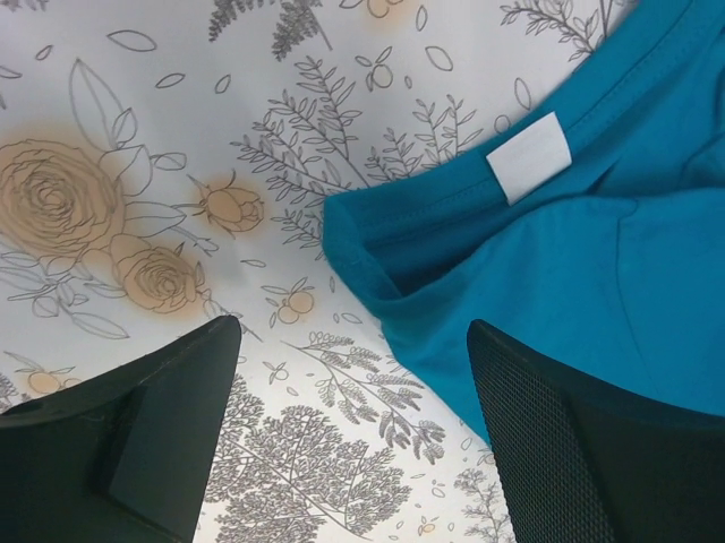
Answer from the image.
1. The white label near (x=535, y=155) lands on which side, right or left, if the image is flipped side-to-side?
left
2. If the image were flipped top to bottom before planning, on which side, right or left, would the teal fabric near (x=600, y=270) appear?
right
